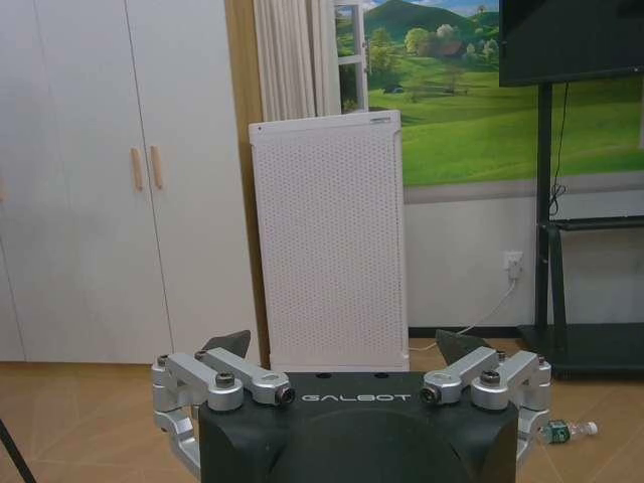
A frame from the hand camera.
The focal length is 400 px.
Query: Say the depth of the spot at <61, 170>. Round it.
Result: roughly 163 cm
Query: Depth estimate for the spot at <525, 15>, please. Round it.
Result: roughly 144 cm
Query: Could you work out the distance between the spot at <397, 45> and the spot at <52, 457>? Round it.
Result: roughly 208 cm
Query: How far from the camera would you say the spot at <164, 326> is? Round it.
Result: roughly 169 cm
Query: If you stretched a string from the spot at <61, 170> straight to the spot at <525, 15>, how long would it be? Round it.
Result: roughly 192 cm
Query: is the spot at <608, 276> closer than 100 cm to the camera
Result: no
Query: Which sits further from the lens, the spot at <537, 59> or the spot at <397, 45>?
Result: the spot at <397, 45>
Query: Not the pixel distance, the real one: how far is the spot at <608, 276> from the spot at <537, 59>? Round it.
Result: roughly 104 cm
